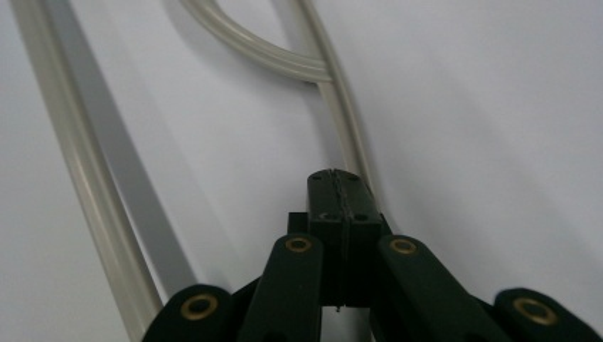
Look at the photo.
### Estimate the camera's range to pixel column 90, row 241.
About 11.6 cm.

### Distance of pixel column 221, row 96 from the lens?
The depth is 13.1 cm.

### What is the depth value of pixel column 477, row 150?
The depth is 12.3 cm.

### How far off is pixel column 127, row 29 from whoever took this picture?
Close to 13.3 cm.

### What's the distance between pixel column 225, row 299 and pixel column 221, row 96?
Looks like 9.5 cm.

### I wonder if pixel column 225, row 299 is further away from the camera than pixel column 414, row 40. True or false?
False

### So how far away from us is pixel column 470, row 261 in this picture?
Roughly 11.6 cm.

